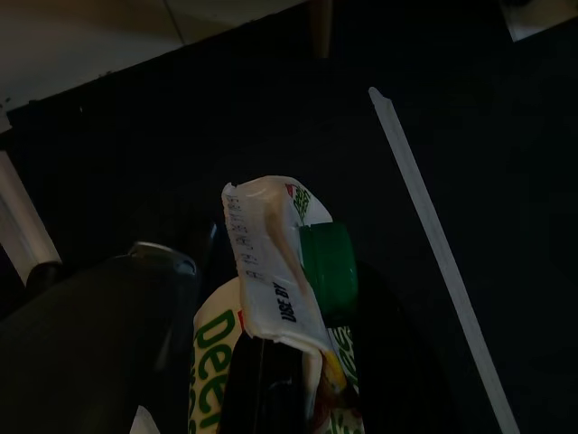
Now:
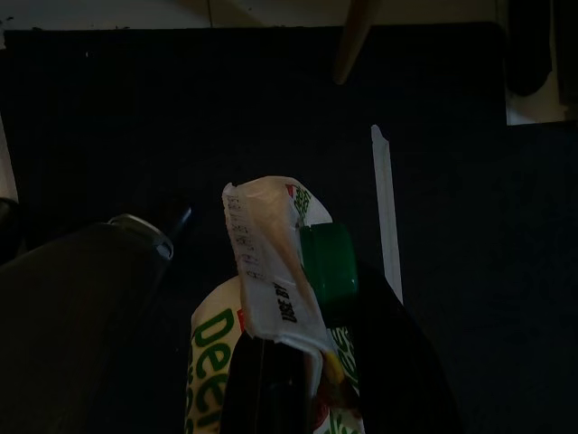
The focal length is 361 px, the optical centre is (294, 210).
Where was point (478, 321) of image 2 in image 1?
[541, 256]
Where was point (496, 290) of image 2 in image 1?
[552, 219]
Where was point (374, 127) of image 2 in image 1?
[371, 89]
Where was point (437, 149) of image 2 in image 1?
[444, 91]
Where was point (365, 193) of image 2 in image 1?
[382, 159]
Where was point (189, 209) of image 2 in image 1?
[214, 224]
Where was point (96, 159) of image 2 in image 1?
[116, 203]
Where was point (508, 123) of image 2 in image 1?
[515, 39]
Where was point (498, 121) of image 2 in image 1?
[503, 41]
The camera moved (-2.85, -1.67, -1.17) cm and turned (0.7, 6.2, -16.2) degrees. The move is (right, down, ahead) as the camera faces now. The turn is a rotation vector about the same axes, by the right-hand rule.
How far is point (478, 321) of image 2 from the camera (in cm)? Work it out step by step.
In image 1: (541, 256)
Lens distortion: small
Corrected for the turn = (541, 256) rotated by (-0.7, -6.2, 16.2) degrees = (467, 315)
Disparity in x = 467 - 478 = -11 px
Pixels from centre = 467 - 294 = 173 px
Depth = (focal length * move right - pixels from centre * move ahead) / disparity = (361 * (-2.85) - 173 * (-1.17)) / (-11) = (-1028.85 - (-202.41)) / (-11) = -826.44 / (-11) = 75.1 cm
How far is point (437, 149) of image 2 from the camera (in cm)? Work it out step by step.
In image 1: (444, 91)
Lens distortion: small
Corrected for the turn = (444, 91) rotated by (-0.7, -6.2, 16.2) degrees = (425, 140)
Disparity in x = 425 - 437 = -12 px
Pixels from centre = 425 - 294 = 131 px
Depth = (focal length * move right - pixels from centre * move ahead) / disparity = (361 * (-2.85) - 131 * (-1.17)) / (-12) = (-1028.85 - (-153.27)) / (-12) = -875.58 / (-12) = 73.0 cm
